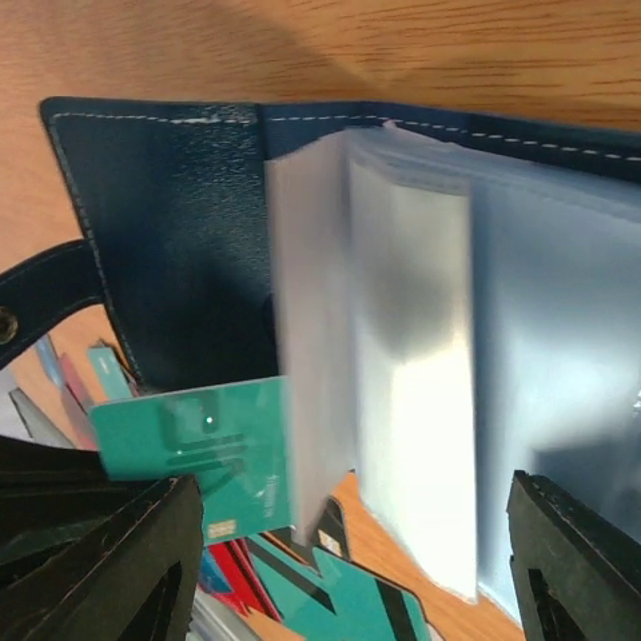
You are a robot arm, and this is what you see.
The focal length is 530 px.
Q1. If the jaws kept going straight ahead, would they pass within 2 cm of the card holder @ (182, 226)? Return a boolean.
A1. False

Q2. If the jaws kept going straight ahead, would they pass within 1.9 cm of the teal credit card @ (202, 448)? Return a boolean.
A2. False

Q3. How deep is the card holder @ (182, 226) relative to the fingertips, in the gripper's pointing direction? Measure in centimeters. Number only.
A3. 4.2

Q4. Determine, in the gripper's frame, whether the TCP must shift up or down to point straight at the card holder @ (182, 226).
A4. up

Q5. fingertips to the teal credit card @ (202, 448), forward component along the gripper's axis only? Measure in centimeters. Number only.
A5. 2.9

